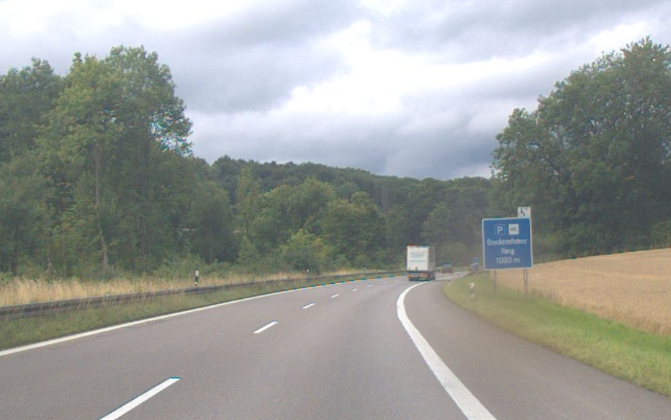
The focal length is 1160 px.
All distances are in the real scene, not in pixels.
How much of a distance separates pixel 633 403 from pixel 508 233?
58.3 metres

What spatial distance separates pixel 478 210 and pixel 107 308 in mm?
42710

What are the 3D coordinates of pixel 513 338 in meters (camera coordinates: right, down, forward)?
(4.06, 2.80, 26.27)

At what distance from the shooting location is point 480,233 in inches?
2798

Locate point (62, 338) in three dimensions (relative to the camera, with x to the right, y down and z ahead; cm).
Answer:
(-590, 266, 2519)

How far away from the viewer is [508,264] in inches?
2806

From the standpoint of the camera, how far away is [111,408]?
13.0m

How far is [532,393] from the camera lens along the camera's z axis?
1481cm

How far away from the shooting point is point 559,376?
17260 millimetres

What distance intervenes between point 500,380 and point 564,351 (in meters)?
5.96

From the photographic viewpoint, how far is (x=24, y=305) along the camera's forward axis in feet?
88.9

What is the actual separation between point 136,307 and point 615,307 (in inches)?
854

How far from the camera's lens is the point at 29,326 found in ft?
82.1

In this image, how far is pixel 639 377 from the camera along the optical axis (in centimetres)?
1665

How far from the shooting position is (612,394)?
14.5 m

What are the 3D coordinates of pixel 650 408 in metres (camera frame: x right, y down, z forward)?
(3.62, 2.18, 13.21)
